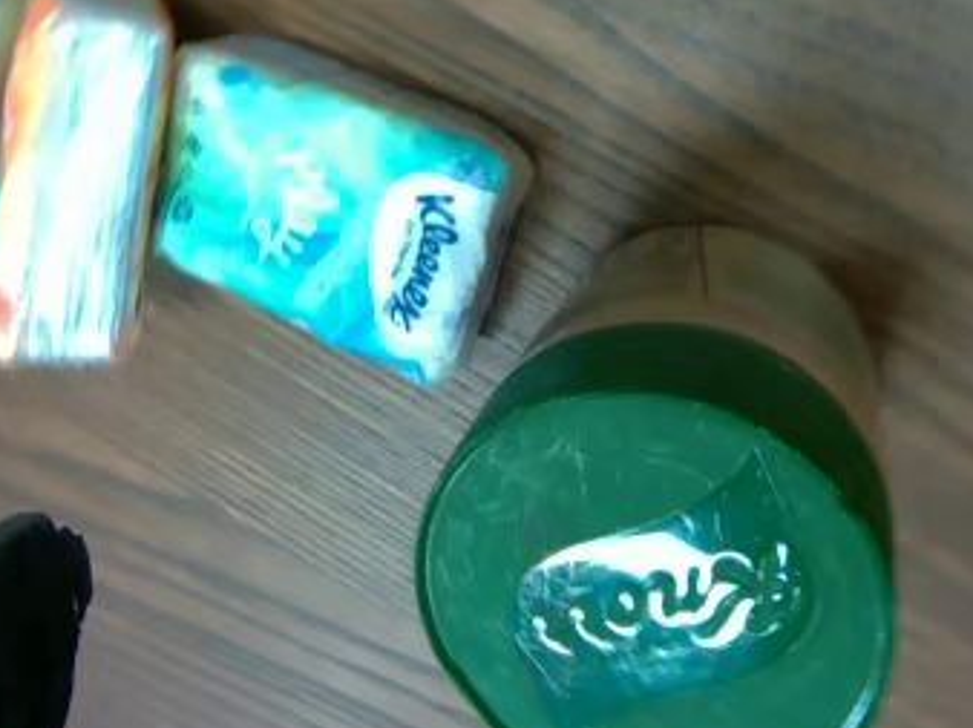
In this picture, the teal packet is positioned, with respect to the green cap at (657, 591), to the left.
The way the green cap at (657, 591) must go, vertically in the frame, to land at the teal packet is up.
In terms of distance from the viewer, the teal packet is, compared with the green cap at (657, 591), farther.
